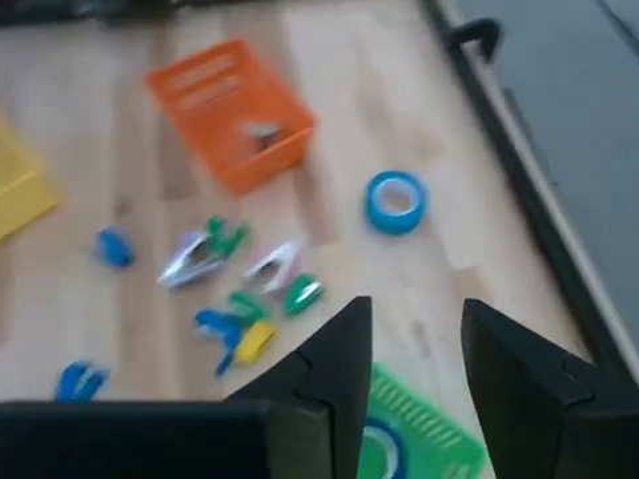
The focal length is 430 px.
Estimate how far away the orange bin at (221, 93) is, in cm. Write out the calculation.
Physical size ≈ 15.3 cm
Edge pixels: (189, 58), (284, 169)
Apparent size = √((284 − 189)² + (169 − 58)²) = 146 px
Depth = focal length × physical size / apparent size = 430 × 15.3 / 146 = 45.1 cm
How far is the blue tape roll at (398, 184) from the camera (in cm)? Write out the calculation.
Physical size ≈ 6.6 cm
Edge pixels: (396, 170), (396, 234)
Apparent size = 234 − 170 = 64 px
Depth = focal length × physical size / apparent size = 430 × 6.6 / 64 = 44.3 cm
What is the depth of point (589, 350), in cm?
39.5
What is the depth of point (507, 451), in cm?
7.7
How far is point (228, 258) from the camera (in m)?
0.409
